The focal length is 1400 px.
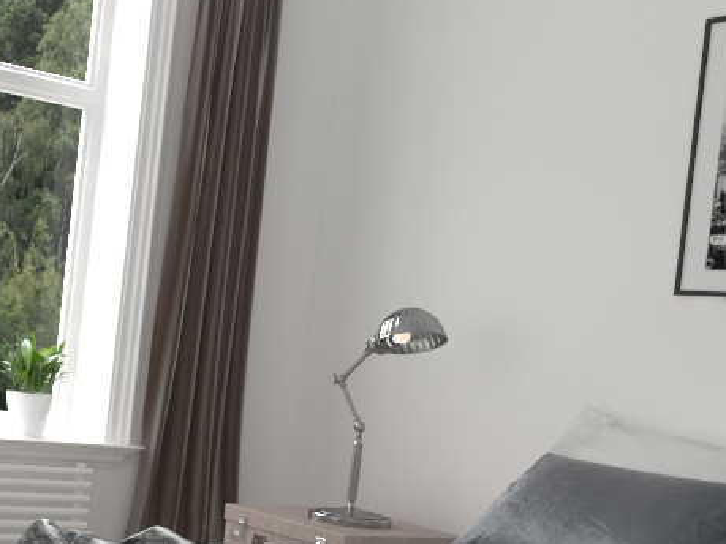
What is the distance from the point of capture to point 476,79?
5.00 metres

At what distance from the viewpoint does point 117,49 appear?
5.33 m

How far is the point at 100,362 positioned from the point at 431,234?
130 centimetres

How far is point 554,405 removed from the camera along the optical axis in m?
4.50

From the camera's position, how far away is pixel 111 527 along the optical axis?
504 centimetres

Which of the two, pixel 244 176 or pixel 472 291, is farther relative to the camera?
pixel 244 176

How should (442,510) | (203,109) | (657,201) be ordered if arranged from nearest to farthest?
1. (657,201)
2. (442,510)
3. (203,109)

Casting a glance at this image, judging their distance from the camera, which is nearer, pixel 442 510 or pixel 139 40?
pixel 442 510

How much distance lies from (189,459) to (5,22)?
1729 mm

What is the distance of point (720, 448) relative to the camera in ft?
12.4

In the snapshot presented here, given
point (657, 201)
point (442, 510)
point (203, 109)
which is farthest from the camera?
point (203, 109)

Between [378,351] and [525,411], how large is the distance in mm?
548

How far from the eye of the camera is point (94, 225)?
5.31 m

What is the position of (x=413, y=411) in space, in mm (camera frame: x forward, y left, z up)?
(5015, -181, -502)

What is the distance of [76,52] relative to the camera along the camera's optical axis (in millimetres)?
5330

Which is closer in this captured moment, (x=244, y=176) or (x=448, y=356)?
(x=448, y=356)

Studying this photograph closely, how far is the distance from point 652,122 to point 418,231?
1.07 meters

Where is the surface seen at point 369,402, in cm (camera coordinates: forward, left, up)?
(521, -2, -49)

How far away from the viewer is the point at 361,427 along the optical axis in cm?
447

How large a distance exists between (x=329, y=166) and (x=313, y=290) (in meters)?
0.49

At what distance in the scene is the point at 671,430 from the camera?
4131mm

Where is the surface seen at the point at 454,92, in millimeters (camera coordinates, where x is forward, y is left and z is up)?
(5076, -322, 631)

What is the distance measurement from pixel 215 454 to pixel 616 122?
188 cm
